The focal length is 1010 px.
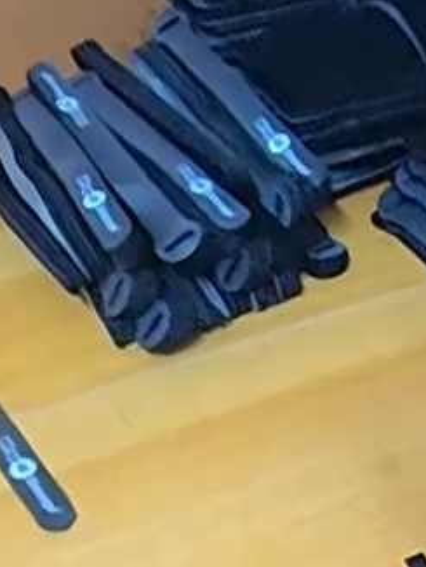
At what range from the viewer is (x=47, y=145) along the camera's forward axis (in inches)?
24.66

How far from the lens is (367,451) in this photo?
514 millimetres

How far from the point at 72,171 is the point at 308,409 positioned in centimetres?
20.2

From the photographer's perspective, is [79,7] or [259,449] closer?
[259,449]

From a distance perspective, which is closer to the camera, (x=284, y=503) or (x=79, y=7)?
(x=284, y=503)

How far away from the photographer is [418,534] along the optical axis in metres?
0.47

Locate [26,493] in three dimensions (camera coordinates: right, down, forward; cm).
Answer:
(-9.1, 10.3, 49.3)

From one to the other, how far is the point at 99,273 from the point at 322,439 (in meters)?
0.15

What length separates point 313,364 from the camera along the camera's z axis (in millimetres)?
562

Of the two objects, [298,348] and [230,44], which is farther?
[230,44]

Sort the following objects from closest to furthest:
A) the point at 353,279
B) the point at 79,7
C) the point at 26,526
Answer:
the point at 26,526
the point at 353,279
the point at 79,7

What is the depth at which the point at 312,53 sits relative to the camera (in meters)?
0.69

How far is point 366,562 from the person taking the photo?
46.1 centimetres

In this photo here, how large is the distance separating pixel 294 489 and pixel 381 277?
7.30 inches

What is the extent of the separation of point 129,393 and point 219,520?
0.323 ft

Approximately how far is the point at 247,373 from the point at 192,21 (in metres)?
0.27

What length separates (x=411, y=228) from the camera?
632 mm

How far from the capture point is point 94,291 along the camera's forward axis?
1.862 feet

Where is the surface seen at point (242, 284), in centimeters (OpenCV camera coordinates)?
(1.7, 0.1, 57.9)

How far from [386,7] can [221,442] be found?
33.7 centimetres

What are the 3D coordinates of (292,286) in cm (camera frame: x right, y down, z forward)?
(4.8, 0.2, 60.3)

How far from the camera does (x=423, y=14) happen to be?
692 millimetres

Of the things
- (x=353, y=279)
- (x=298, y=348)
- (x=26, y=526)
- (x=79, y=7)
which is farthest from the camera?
(x=79, y=7)
